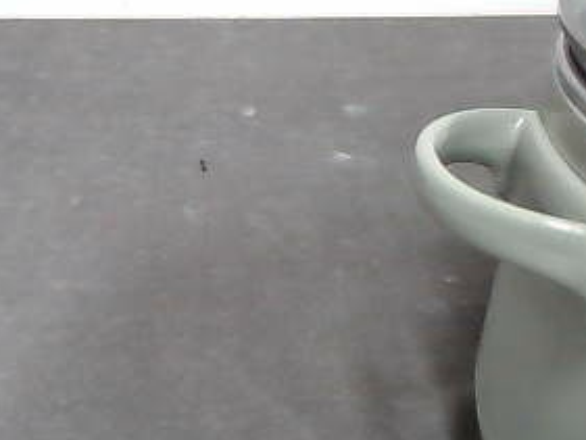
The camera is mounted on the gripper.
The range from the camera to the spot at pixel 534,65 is 66 centimeters.
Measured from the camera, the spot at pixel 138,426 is 32 centimeters away.
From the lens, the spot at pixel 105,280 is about 40 centimeters away.
